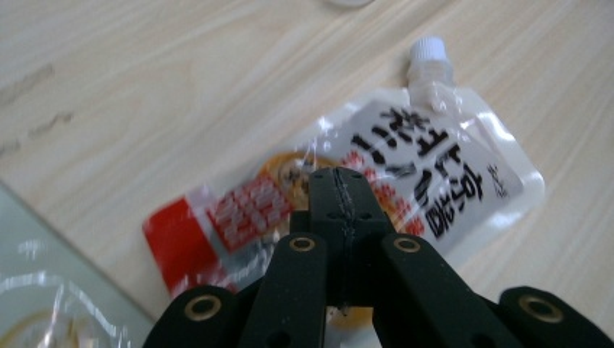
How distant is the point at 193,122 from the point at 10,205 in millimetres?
79

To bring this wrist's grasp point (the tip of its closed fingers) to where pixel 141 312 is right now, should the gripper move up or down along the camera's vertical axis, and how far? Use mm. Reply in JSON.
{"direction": "down", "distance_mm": 46}

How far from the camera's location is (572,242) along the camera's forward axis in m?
0.153

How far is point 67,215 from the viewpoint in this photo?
130 millimetres

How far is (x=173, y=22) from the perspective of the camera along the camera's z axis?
0.164 meters

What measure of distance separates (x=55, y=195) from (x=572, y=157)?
253mm

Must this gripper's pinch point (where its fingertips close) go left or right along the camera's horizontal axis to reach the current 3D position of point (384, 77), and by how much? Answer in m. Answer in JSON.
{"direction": "right", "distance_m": 0.032}

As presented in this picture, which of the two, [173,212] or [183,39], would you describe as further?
[183,39]

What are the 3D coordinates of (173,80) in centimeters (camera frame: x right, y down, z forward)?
(-6.6, -4.6, 15.4)

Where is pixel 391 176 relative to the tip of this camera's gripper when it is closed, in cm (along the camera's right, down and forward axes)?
(2.6, -0.7, 2.0)

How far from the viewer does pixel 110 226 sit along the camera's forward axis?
0.131 metres

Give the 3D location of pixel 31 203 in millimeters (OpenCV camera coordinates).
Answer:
(-115, 12, 130)

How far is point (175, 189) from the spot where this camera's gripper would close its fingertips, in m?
0.072

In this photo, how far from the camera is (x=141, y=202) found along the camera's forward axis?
5.32 inches

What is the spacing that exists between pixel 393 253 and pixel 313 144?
7.9cm

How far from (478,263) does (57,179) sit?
19.1 cm

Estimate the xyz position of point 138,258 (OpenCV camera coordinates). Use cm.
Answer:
(-6.9, 3.5, 12.8)

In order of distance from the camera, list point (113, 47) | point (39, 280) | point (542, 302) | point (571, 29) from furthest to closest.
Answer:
point (571, 29)
point (113, 47)
point (39, 280)
point (542, 302)

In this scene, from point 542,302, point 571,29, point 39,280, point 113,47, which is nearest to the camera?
point 542,302

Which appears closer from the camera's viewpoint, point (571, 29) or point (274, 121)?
point (274, 121)

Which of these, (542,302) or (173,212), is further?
(173,212)

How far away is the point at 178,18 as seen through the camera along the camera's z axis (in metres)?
0.165

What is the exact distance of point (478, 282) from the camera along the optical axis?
0.141m

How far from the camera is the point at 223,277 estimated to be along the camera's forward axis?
0.336 ft

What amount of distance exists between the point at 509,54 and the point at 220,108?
17.0cm

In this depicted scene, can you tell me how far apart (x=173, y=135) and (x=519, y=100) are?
0.609 ft

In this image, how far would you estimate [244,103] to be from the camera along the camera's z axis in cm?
15.5
